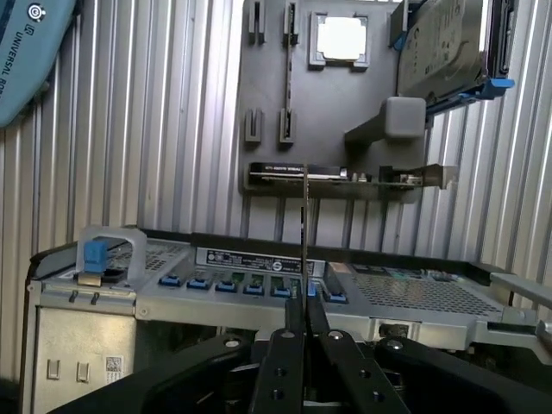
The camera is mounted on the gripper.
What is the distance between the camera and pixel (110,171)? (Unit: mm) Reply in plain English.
The camera is 381 mm from pixel (110,171).
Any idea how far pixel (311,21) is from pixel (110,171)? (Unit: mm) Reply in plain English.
About 274 mm.
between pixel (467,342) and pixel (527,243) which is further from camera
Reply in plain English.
pixel (527,243)
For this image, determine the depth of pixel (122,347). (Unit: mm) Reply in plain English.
The camera is 228 mm from pixel (122,347).
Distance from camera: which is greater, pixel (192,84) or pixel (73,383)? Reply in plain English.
Pixel (192,84) is further away.
